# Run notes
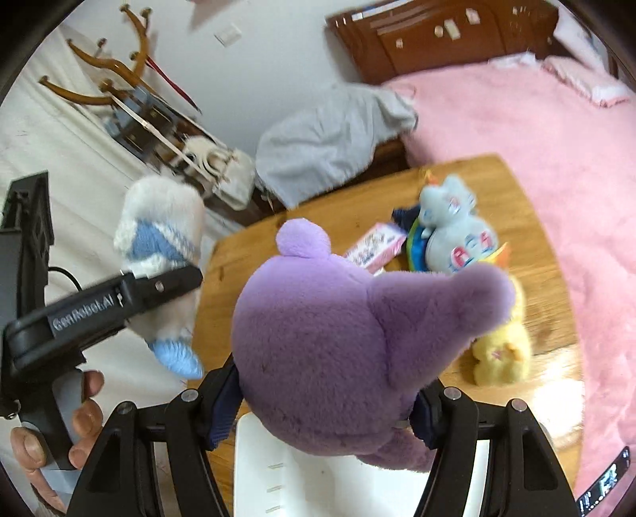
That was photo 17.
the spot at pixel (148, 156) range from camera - 61.8 cm.
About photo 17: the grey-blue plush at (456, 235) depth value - 21.6 cm.
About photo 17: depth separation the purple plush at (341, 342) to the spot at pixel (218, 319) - 37.4 cm.
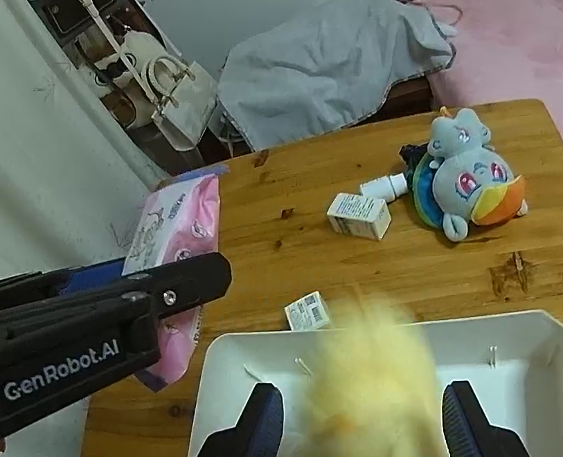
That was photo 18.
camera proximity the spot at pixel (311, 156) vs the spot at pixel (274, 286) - The spot at pixel (274, 286).
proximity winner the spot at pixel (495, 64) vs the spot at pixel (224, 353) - The spot at pixel (224, 353).
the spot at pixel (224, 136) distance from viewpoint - 105.1 cm.
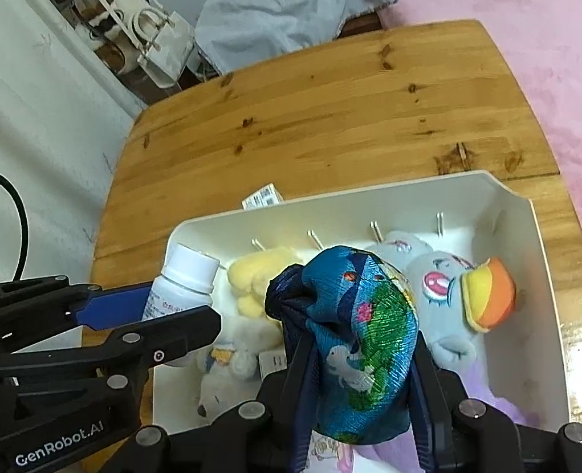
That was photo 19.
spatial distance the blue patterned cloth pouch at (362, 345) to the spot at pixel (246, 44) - 89.7 cm.
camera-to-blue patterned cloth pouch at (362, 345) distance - 9.9 cm.
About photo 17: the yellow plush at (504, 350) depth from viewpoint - 16.2 cm.
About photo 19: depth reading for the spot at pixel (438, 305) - 21.2 cm.
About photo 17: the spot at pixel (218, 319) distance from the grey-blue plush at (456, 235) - 43.1 cm.
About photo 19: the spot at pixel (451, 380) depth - 8.3 cm.
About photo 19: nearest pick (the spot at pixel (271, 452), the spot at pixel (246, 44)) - The spot at pixel (271, 452).
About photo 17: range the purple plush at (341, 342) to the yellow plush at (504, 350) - 17.9 cm.
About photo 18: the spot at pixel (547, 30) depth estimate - 79.4 cm.
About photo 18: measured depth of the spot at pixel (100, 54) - 91.7 cm.
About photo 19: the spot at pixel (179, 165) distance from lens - 50.5 cm.
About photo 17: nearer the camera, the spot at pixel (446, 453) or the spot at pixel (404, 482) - The spot at pixel (446, 453).
